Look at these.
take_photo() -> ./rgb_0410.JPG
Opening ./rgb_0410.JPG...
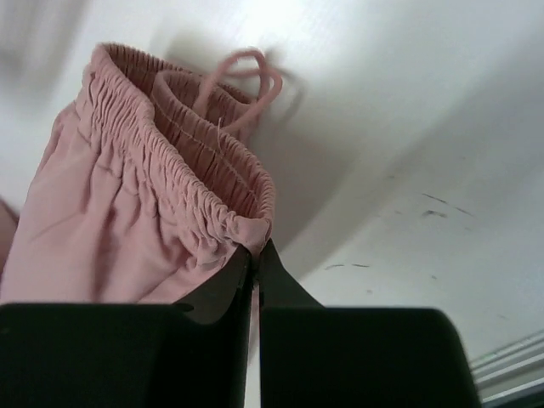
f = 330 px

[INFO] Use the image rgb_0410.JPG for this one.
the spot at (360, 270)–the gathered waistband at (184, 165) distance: 17.4 centimeters
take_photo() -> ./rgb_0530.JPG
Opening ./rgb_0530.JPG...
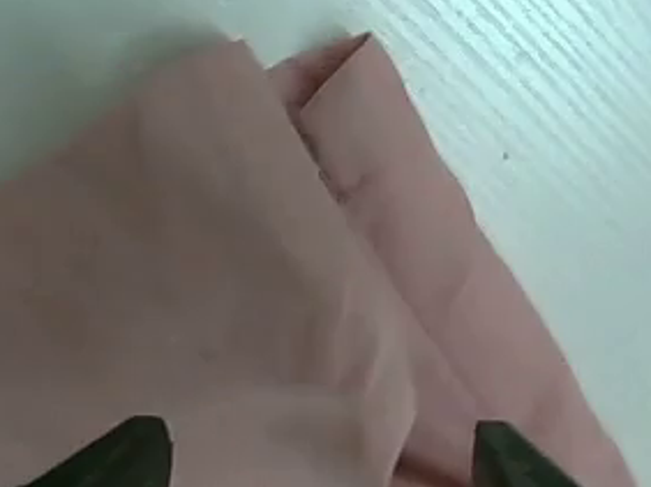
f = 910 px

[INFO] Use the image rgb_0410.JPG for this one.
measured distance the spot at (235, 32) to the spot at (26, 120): 22.2 centimeters
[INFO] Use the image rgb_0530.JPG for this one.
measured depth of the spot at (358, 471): 27.1 centimeters
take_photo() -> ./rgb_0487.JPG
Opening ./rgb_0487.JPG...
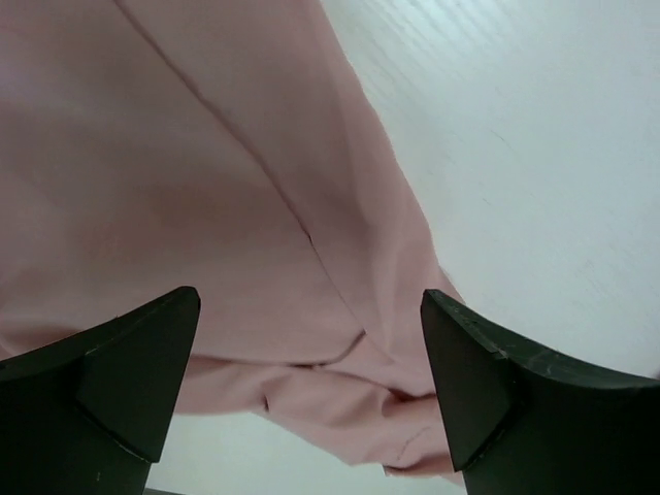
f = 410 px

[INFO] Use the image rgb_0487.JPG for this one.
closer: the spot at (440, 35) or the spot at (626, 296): the spot at (440, 35)
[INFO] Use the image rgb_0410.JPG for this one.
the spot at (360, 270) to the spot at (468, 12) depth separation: 9.1 centimeters
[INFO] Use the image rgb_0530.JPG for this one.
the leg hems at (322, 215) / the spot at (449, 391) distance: 6.7 centimeters
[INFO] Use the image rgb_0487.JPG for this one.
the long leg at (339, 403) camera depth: 26.2 centimeters
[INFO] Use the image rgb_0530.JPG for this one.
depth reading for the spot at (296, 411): 26.2 centimeters
